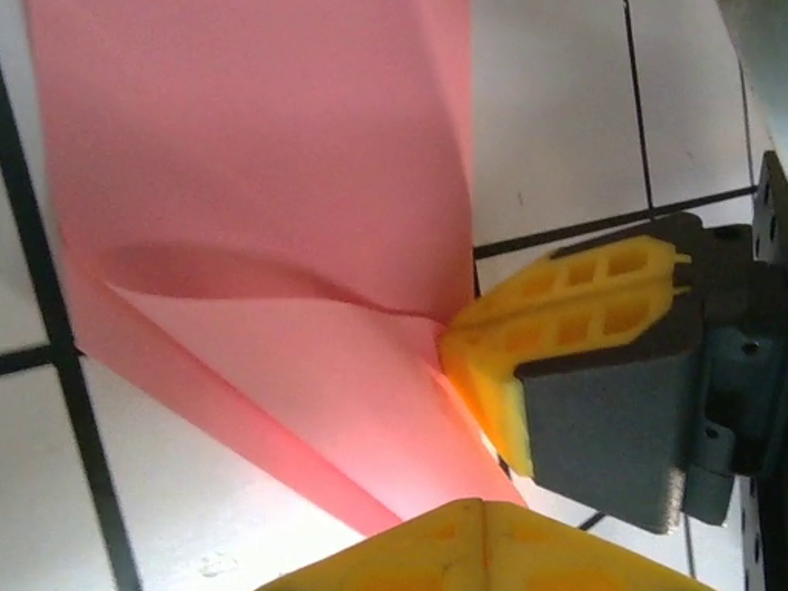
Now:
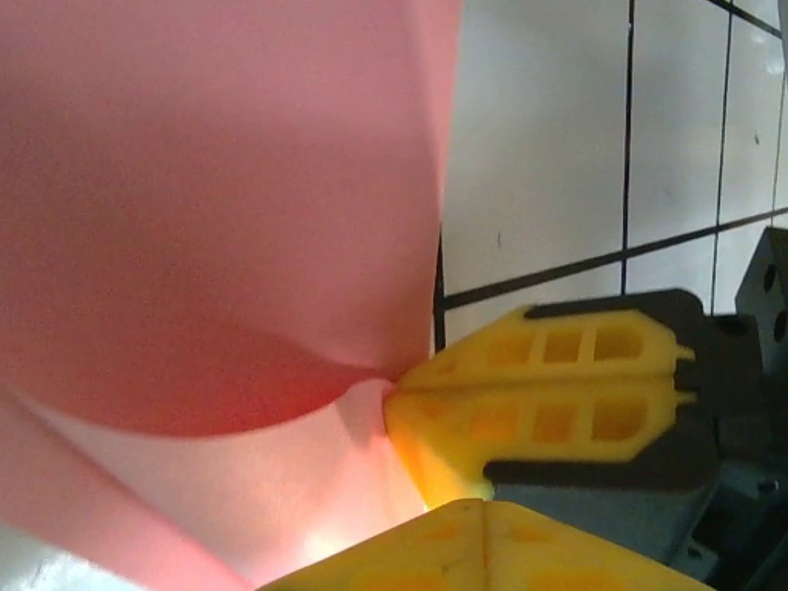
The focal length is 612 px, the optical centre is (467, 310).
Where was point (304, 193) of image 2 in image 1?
[350, 168]
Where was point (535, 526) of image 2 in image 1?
on the gripper
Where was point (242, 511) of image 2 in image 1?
[328, 431]
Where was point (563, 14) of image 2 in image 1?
[558, 3]
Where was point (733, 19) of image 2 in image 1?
out of view
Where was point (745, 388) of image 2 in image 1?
[738, 271]
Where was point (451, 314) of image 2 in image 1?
[489, 268]
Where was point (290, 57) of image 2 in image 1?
[327, 61]
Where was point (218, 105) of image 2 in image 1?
[276, 103]
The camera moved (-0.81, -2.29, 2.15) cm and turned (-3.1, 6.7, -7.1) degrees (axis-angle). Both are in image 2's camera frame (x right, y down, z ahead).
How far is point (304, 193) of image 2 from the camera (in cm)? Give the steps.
Same point in image 1: (350, 168)
Lens distortion: small
Without the rotation = (350, 168) rotated by (3.1, -6.7, 7.1) degrees = (293, 109)
Disparity in y = 109 - 193 = -84 px
Pixels from centre = 109 - 310 = -201 px
Depth = (focal length × move down - pixels from centre × move ahead) / disparity = (612 × (-2.29) - (-201) × 2.15) / (-84) = (-1401.48 - (-432.15)) / (-84) = -969.33 / (-84) = 11.5 cm
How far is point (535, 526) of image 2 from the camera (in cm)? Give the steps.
Same point in image 1: it moves with the camera, so can't triangulate
Depth ≈ 8.1 cm
